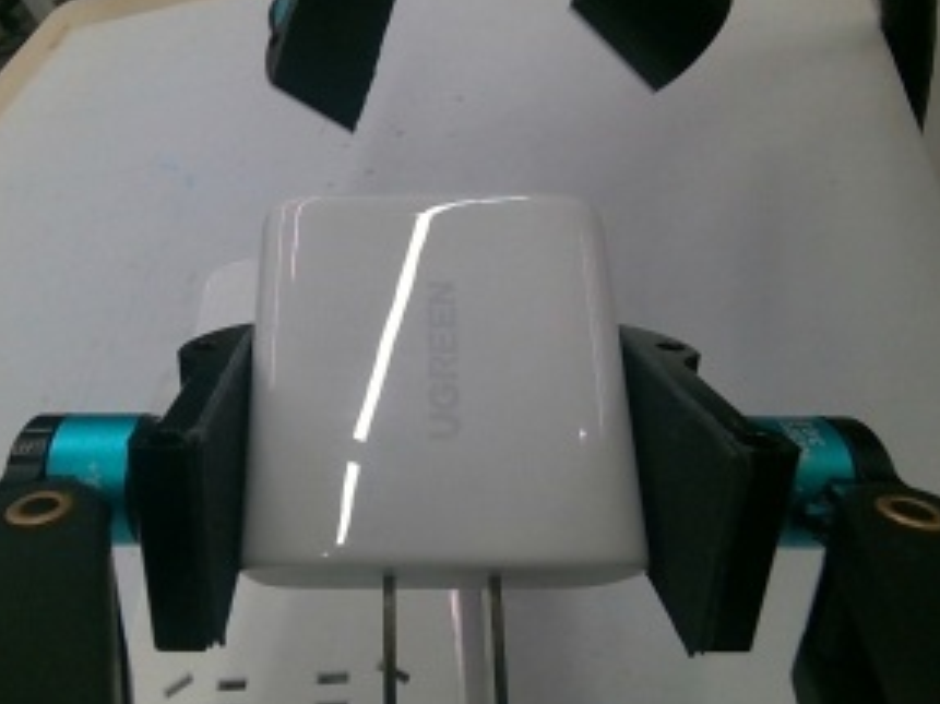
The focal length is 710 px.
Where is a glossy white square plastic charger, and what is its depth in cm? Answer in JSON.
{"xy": [440, 466], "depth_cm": 8.9}
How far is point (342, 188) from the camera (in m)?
0.321
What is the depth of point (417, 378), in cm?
9.3
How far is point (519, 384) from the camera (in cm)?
9.1
